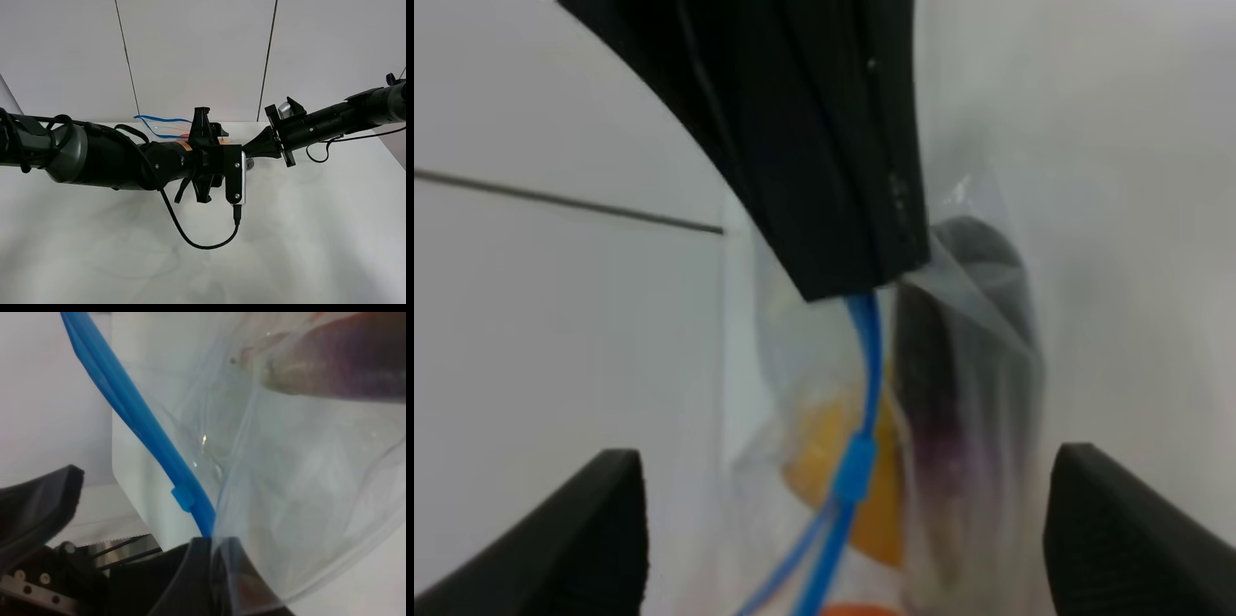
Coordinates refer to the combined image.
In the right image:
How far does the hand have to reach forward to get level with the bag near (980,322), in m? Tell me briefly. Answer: 0.133m along the approach axis.
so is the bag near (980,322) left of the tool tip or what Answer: no
